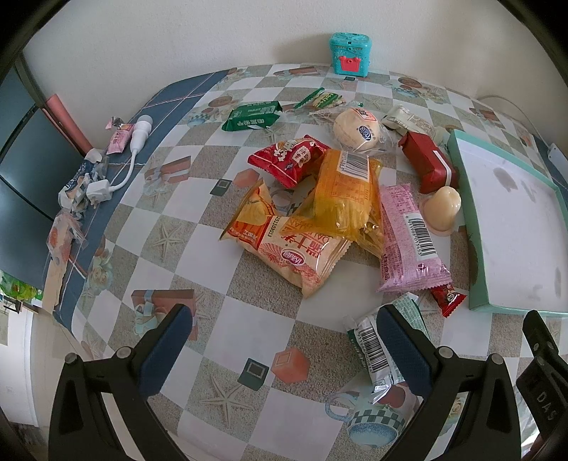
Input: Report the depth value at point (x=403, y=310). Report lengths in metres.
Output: 0.137 m
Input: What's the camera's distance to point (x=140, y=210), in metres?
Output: 0.261 m
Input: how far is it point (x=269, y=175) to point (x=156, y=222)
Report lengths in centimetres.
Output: 15.6 cm
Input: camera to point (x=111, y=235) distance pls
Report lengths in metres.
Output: 0.255 m
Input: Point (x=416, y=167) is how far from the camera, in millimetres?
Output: 201 mm
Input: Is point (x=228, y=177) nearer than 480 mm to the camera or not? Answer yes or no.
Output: Yes
